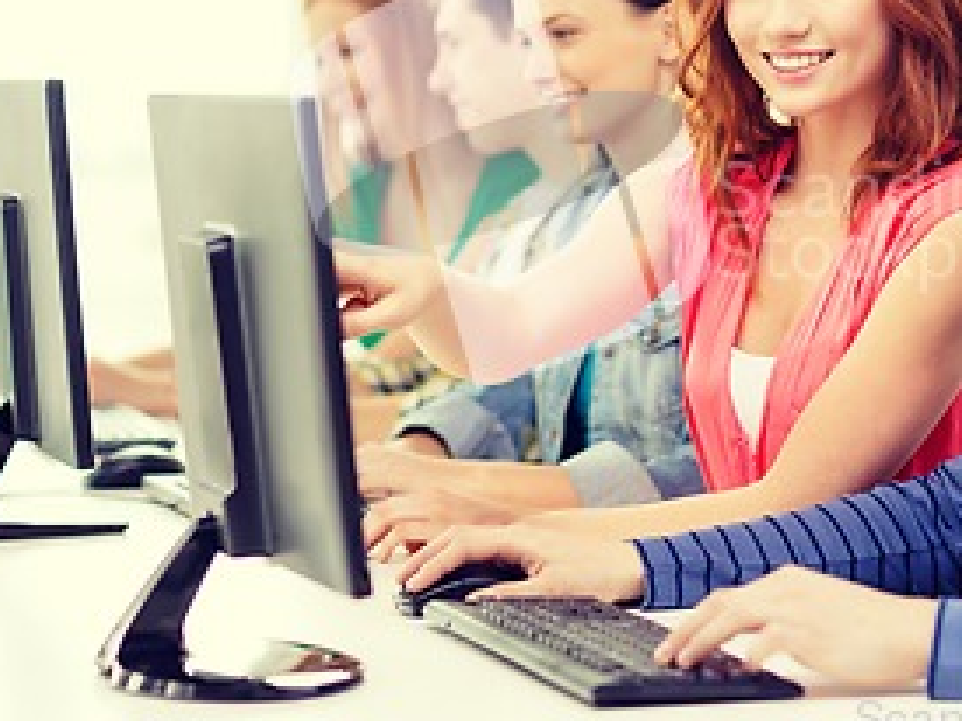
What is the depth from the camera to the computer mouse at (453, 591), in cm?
211.1
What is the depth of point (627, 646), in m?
1.85
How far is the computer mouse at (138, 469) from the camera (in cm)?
297.9
